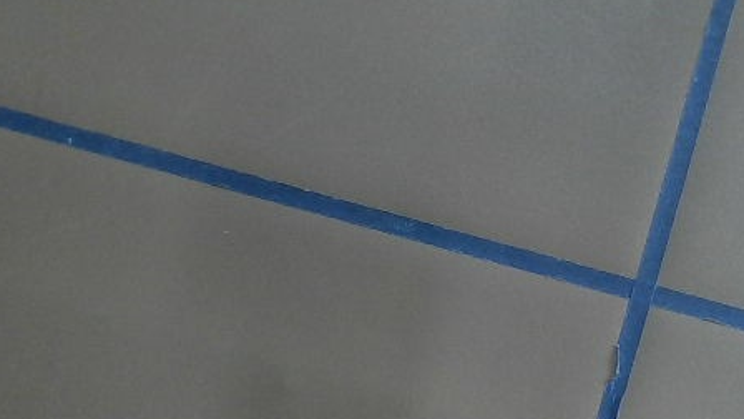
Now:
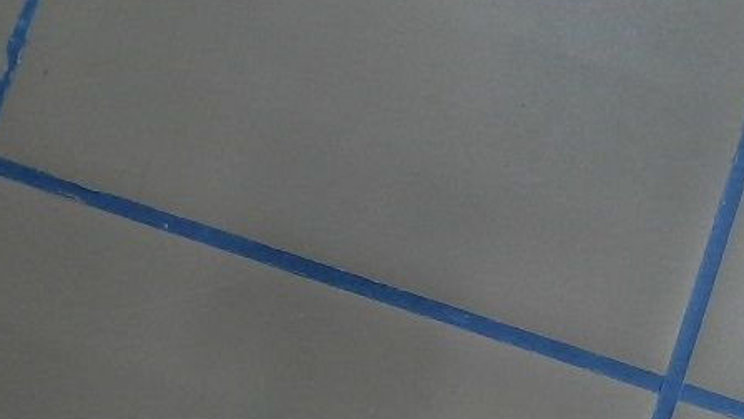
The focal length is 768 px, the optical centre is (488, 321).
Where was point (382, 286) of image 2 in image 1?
[314, 195]
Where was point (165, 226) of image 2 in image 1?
[68, 141]
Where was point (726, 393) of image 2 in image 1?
[704, 295]
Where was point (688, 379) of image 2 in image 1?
[661, 282]
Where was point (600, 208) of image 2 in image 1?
[555, 93]
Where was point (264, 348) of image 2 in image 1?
[188, 271]
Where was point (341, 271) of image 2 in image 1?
[267, 181]
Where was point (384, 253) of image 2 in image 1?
[314, 158]
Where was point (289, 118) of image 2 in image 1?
[198, 10]
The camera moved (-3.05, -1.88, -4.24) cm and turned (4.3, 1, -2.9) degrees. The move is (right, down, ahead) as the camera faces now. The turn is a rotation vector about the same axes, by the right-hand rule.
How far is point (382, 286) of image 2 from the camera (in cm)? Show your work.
Match in image 1: (314, 195)
Lens distortion: small
Without the rotation = (314, 195) rotated by (-4.3, -1, 2.9) degrees = (307, 244)
Shift in x = 307 - 382 = -75 px
Pixels from centre = 307 - 488 = -181 px
Depth = (focal length · move right - pixels from centre · move ahead) / shift = (768 · (-3.05) - (-181) · (-4.24)) / (-75) = (-2342.4 - 767.44) / (-75) = -3109.84 / (-75) = 41.5 cm
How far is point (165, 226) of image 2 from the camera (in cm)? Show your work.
Match in image 1: (68, 141)
Lens distortion: small
Without the rotation = (68, 141) rotated by (-4.3, -1, 2.9) degrees = (65, 178)
Shift in x = 65 - 165 = -100 px
Pixels from centre = 65 - 488 = -423 px
Depth = (focal length · move right - pixels from centre · move ahead) / shift = (768 · (-3.05) - (-423) · (-4.24)) / (-100) = (-2342.4 - 1793.52) / (-100) = -4135.92 / (-100) = 41.4 cm
